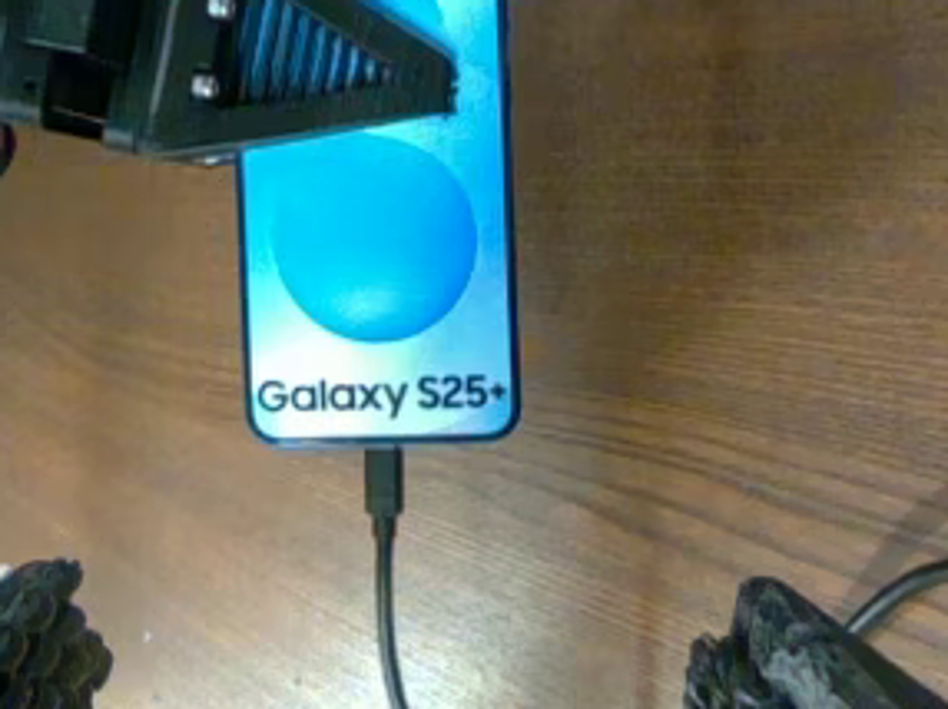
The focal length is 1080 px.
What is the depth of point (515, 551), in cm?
34.2
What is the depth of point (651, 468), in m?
0.301
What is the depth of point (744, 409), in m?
0.279
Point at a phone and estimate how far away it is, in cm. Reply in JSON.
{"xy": [376, 210], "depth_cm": 28.2}
